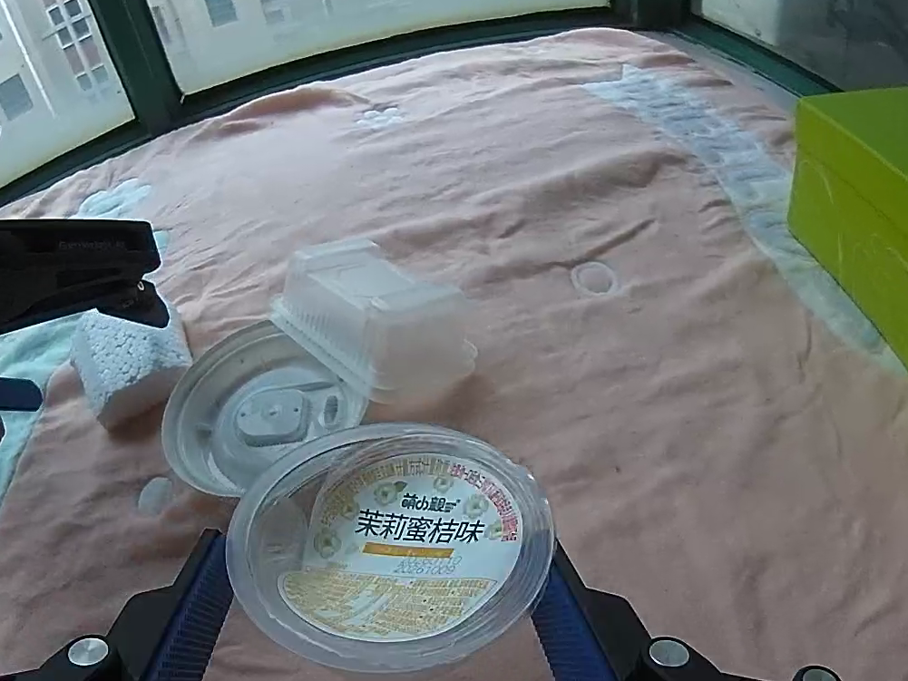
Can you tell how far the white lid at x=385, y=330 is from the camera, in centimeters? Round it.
That's 21 centimeters.
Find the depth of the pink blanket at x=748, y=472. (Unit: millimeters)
Maybe 181 millimeters.
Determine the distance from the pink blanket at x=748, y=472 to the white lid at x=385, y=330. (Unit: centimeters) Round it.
Close to 15 centimeters.
